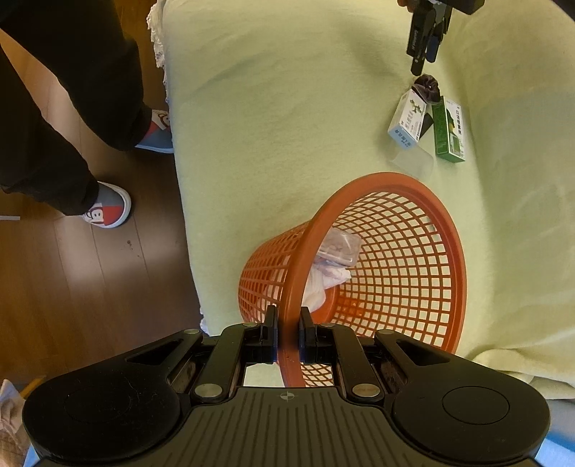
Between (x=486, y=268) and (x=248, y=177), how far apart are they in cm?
48.8

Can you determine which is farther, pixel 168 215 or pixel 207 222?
pixel 168 215

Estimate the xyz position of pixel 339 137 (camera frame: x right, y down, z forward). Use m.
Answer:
(0.073, -0.146, 0.327)

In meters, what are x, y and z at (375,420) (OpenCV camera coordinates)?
(0.019, 0.037, 0.046)

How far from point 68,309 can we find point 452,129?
1.082m

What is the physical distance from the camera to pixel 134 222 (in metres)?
0.663

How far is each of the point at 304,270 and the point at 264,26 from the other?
38.5 centimetres

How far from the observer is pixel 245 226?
30.9 cm

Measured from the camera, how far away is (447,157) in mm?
367

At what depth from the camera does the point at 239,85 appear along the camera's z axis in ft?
0.972

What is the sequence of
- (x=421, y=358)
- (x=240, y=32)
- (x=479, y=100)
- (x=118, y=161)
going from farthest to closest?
(x=118, y=161) > (x=479, y=100) > (x=240, y=32) > (x=421, y=358)

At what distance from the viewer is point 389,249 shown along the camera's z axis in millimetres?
238

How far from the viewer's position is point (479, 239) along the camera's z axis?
415 millimetres

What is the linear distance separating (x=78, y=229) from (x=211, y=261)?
60.8cm

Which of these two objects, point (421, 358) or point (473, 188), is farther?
point (473, 188)

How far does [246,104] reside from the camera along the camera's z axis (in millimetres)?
299

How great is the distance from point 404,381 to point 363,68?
0.432 meters

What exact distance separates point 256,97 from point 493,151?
0.494m

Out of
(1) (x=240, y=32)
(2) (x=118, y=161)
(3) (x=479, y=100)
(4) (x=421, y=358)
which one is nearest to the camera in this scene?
(4) (x=421, y=358)

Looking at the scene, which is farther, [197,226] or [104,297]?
[104,297]

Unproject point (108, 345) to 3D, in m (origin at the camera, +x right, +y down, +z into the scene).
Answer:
(-0.548, 0.305, 0.655)

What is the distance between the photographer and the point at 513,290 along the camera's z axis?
1.499 feet

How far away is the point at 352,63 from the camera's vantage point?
332 millimetres
